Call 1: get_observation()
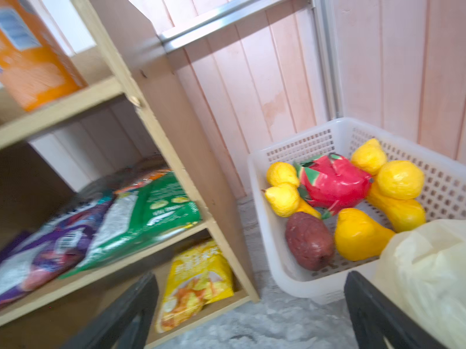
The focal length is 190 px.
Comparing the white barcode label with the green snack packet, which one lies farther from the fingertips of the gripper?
white barcode label
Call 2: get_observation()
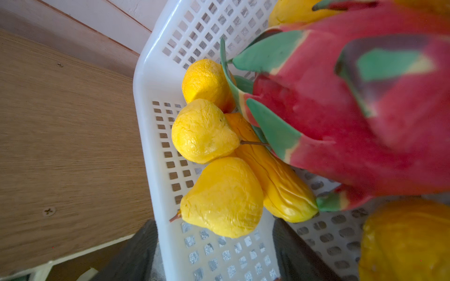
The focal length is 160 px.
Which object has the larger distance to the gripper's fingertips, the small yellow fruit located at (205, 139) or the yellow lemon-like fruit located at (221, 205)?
small yellow fruit
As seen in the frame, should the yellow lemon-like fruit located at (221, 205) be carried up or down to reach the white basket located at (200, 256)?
down
